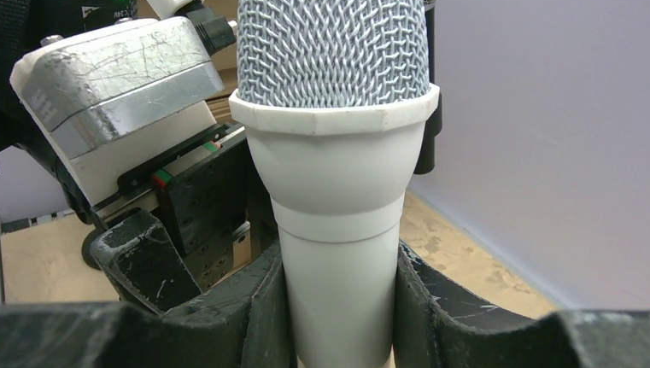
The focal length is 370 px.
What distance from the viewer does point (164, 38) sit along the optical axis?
113 millimetres

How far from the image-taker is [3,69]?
0.577ft

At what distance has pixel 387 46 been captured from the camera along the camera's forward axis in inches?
2.88

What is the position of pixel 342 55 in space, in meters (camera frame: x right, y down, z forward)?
(0.003, -0.025, 0.072)

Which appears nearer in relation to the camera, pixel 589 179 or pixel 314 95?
pixel 314 95

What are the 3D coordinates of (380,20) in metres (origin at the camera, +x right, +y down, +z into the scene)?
(0.011, -0.031, 0.072)

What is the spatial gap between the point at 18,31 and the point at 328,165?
0.540 ft

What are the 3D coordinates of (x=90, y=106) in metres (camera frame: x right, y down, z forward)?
(-0.062, -0.021, 0.102)

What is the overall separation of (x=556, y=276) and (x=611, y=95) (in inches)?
12.19

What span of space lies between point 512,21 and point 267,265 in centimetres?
59.5

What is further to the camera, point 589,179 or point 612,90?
point 589,179

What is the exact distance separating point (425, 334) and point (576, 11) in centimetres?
56.2

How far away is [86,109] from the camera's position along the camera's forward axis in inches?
4.04

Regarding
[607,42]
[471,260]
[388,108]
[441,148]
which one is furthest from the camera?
[441,148]

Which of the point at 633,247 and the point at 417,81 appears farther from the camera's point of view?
the point at 633,247

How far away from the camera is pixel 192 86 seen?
0.387 feet

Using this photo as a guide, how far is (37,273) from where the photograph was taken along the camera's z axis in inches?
22.63

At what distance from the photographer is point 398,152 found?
80 mm

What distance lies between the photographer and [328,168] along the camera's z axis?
7.8 centimetres

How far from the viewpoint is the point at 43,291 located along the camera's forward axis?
551mm

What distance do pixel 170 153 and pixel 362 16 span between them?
0.115 meters

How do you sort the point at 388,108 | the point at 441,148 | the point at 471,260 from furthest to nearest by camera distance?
the point at 441,148 → the point at 471,260 → the point at 388,108

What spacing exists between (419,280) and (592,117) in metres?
0.536
